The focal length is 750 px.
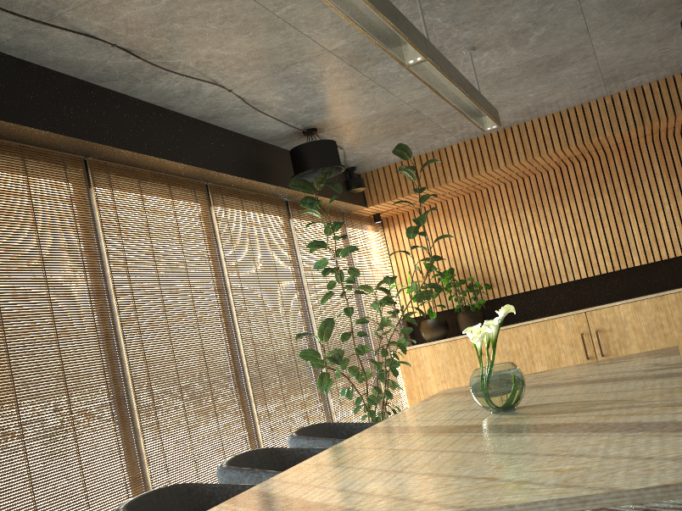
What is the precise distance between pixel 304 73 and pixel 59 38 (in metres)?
1.87

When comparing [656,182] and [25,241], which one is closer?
[25,241]

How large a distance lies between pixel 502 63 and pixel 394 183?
9.68 ft

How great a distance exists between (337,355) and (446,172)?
9.82ft

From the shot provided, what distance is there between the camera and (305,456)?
4695 millimetres

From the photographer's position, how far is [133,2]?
13.6 ft

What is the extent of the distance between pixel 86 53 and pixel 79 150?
669 mm

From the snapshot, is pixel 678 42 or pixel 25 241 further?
pixel 678 42

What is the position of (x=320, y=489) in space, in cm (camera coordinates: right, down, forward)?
(-8, 89, 285)

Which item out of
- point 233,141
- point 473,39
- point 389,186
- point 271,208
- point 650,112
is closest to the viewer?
point 473,39

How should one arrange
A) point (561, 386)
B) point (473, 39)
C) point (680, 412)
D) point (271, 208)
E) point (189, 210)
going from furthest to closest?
point (271, 208)
point (189, 210)
point (473, 39)
point (561, 386)
point (680, 412)

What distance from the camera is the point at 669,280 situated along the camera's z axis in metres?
9.13

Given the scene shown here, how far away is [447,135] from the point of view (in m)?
8.40

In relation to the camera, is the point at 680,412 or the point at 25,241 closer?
the point at 680,412

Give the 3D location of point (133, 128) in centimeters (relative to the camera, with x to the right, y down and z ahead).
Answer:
(-145, -89, 532)

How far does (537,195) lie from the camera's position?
31.5ft

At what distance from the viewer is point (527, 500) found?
1.99 meters

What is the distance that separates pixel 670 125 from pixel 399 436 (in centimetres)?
611

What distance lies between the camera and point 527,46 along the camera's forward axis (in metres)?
6.12

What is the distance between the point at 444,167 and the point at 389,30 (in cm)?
534

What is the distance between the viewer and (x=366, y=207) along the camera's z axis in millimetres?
9281

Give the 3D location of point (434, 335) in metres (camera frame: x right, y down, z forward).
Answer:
(1.20, 1.02, 9.60)

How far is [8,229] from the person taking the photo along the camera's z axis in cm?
438
